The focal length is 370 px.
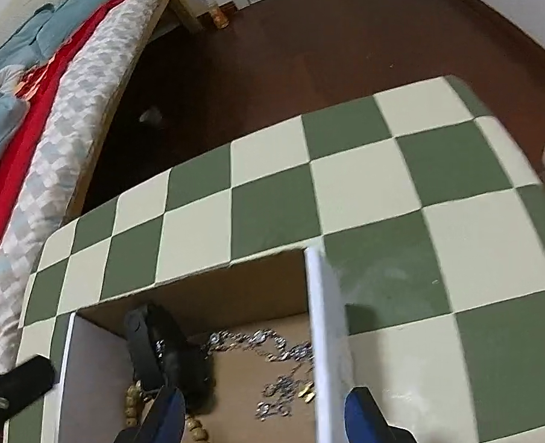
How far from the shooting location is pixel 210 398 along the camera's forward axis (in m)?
0.225

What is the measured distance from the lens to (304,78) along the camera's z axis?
3.958ft

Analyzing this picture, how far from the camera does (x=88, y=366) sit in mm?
221

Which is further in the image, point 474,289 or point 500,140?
point 500,140

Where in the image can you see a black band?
[161,351]

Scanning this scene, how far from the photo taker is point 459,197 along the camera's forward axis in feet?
0.790

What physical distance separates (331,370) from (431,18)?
1.473m

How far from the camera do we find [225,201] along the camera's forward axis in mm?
330

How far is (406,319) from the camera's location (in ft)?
0.682

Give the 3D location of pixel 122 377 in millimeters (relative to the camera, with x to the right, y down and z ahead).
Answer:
(-114, 113, 247)

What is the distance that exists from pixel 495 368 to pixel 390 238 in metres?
0.110

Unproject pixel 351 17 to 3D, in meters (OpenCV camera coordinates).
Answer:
(0.324, -0.875, 1.378)

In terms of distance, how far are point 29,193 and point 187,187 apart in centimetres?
38.5

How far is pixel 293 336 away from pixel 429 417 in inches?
3.95

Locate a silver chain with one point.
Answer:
[280, 387]

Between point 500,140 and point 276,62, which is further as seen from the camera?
point 276,62

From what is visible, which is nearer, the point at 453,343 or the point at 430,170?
the point at 453,343

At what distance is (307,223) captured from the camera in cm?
28.0

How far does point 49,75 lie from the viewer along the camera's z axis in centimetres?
91.6
